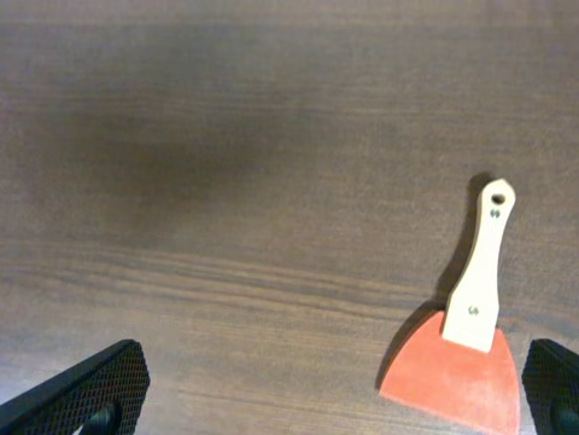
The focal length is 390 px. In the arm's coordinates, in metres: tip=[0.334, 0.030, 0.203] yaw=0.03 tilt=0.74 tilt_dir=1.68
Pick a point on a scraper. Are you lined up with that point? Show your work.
Scraper: pixel (472, 319)
Where the gripper would land if it went straight down: (350, 347)
Error right in the image ≈ 0.089 m
Error up in the image ≈ 0.020 m
Image right, in the arm's axes = (cos(yaw), sin(yaw)) = (cos(0.03), sin(0.03)) = (1.000, 0.030)
Image up, in the arm's axes = (-sin(yaw), cos(yaw)) = (-0.030, 1.000)
Move = error right × image right + error up × image up = 0.089 × (1.000, 0.030) + 0.020 × (-0.030, 1.000) = (0.088, 0.023) m
Target = tip + move = (0.334, 0.030) + (0.088, 0.023) = (0.422, 0.053) m
Length of the move = √(0.088² + 0.023²) = 0.091 m
Lined up (within 0.02 m)? 0.091 ≥ 0.02, so no
